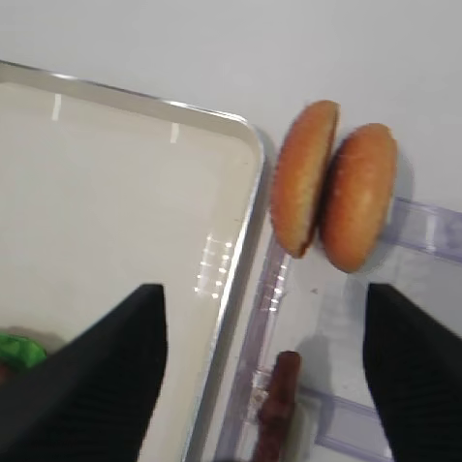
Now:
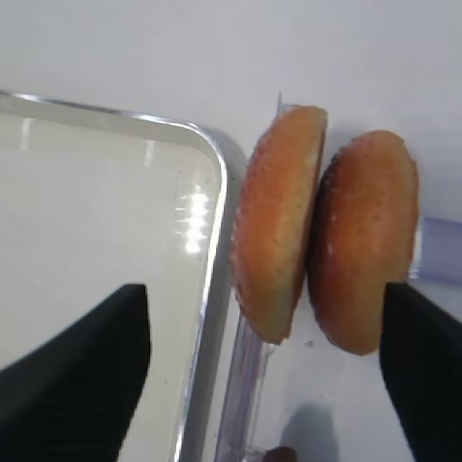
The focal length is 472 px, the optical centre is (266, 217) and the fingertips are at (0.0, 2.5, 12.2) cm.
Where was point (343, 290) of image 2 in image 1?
[344, 217]
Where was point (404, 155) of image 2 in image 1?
[389, 137]
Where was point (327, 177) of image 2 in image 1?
[337, 150]
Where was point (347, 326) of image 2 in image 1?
[344, 249]
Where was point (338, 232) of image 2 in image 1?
[343, 181]
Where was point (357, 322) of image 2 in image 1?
[352, 243]
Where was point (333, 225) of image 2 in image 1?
[340, 177]
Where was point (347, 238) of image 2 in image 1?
[348, 184]
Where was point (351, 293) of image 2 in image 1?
[349, 219]
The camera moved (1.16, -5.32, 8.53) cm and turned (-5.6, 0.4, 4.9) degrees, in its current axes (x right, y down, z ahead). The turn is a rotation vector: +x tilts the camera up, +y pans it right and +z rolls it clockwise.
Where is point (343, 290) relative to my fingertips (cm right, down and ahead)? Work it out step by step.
Same point in image 1: (344, 217)
Lens distortion: small
Without the rotation = (344, 217) rotated by (5.6, -0.4, -4.9) degrees = (339, 164)
Parallax in y = 164 - 290 = -126 px
Pixels from centre = 164 - 217 = -53 px
Depth = (focal length × move down - pixels from centre × move ahead) / parallax = (472 × (-5.32) - (-53) × 8.53) / (-126) = (-2511.04 - (-452.09)) / (-126) = -2058.95 / (-126) = 16.3 cm
Right of the camera = (x - centre x) × depth / focal length = (343 - 266) × 16.3 / 472 = 2.7 cm
Down from the camera = (y - centre y) × depth / focal length = (290 - 217) × 16.3 / 472 = 2.5 cm
From the fingertips = (right, down, depth) - fingertips = (2.7, 2.5, 16.3) - (0.0, 2.5, 12.2) = (2.7, 0.0, 4.1) cm
Between the fingers? no
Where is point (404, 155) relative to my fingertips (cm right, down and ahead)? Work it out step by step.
Same point in image 1: (389, 137)
Lens distortion: small
Without the rotation = (389, 137) rotated by (5.6, -0.4, -4.9) degrees = (379, 78)
Parallax in y = 78 - 155 = -77 px
Pixels from centre = 78 - 217 = -139 px
Depth = (focal length × move down - pixels from centre × move ahead) / parallax = (472 × (-5.32) - (-139) × 8.53) / (-77) = (-2511.04 - (-1185.67)) / (-77) = -1325.37 / (-77) = 17.2 cm
Right of the camera = (x - centre x) × depth / focal length = (404 - 266) × 17.2 / 472 = 5.0 cm
Down from the camera = (y - centre y) × depth / focal length = (155 - 217) × 17.2 / 472 = -2.3 cm
From the fingertips = (right, down, depth) - fingertips = (5.0, -2.3, 17.2) - (0.0, 2.5, 12.2) = (5.0, -4.8, 5.0) cm
Between the fingers? no
